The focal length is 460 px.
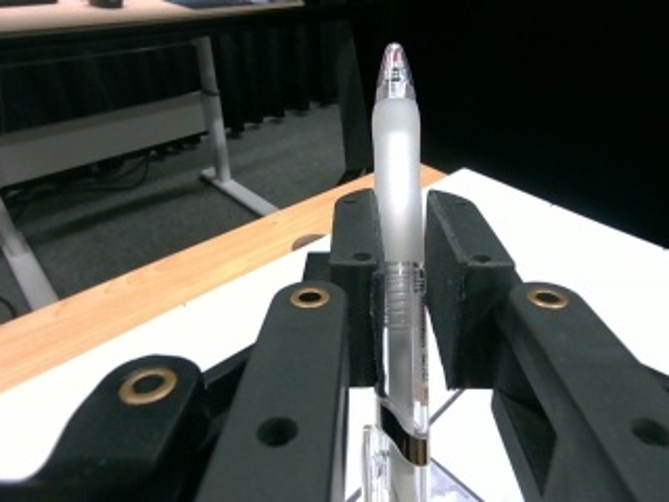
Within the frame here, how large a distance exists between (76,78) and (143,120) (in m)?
0.373

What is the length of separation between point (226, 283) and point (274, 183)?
1.605 metres

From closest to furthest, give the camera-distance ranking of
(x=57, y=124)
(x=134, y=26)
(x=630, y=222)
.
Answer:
(x=630, y=222), (x=134, y=26), (x=57, y=124)

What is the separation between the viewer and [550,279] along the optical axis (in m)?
0.407

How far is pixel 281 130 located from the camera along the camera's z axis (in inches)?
97.54

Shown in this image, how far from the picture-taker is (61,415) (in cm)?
30.3

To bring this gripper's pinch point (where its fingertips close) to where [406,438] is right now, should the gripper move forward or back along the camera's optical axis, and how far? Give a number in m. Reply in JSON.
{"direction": "back", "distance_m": 0.017}

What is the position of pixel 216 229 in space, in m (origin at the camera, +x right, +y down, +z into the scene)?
(-0.423, -0.079, 1.677)

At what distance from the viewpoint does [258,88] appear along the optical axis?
2411 millimetres

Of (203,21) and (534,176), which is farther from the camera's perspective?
(203,21)

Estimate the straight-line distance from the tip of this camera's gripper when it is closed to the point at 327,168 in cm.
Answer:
201.9

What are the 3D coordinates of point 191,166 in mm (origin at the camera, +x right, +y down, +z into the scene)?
(-644, -384, 2109)

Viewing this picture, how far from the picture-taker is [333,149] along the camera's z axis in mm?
2277

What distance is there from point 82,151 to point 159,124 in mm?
271

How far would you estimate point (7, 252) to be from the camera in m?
1.514

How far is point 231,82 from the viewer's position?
7.503ft

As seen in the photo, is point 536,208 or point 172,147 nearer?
point 536,208

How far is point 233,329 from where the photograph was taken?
362 millimetres

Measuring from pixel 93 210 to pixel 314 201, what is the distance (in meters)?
1.533

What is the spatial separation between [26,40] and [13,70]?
3.118 ft

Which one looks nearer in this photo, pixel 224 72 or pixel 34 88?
pixel 34 88

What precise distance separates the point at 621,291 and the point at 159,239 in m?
1.508

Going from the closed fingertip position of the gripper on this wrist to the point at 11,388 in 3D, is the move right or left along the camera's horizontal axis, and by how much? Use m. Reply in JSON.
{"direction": "left", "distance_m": 0.243}

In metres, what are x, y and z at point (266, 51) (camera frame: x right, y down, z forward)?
(-0.343, -1.021, 2.346)

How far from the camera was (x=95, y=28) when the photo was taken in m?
0.933

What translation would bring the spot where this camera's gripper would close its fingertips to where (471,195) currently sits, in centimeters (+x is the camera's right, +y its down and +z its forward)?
(15.4, -6.3, 43.3)

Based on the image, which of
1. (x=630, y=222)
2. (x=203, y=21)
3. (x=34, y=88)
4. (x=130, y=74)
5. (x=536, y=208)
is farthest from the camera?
(x=130, y=74)
